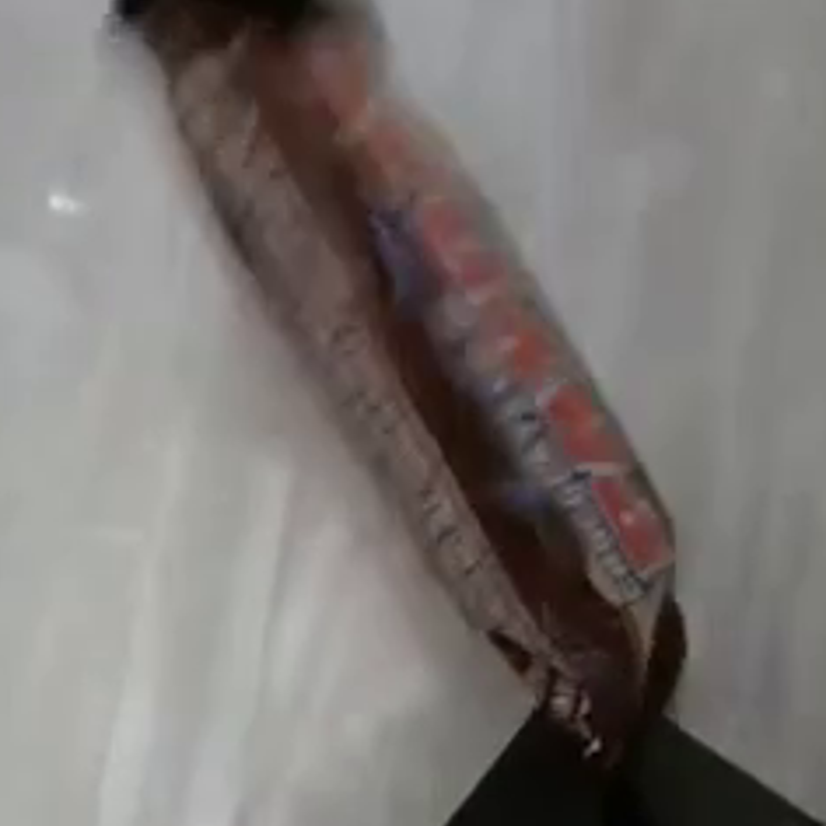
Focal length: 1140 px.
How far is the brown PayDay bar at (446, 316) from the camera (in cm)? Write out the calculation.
Real span ~ 2.3 cm
Opposite edges: (327, 390), (524, 270)
Apparent span = sqrt((524 - 327)**2 + (390 - 270)**2) = 231 px
Distance = focal length * real span / apparent span = 1140 * 2.3 / 231 = 11.4 cm
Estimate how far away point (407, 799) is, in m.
0.12
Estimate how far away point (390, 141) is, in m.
0.11
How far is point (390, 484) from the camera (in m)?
0.11
